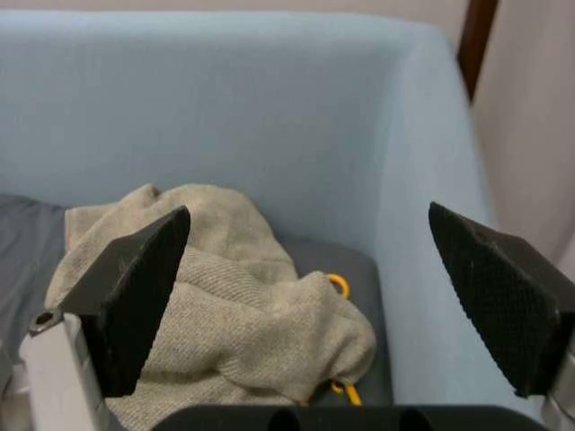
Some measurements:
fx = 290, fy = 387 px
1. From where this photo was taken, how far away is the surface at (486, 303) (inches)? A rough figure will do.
about 4 inches
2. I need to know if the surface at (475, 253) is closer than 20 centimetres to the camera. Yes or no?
yes
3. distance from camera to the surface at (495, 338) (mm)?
about 88 millimetres
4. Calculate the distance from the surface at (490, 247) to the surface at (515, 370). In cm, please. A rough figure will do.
about 3 centimetres
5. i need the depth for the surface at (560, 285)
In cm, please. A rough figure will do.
about 8 centimetres
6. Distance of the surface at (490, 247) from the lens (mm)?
about 89 millimetres
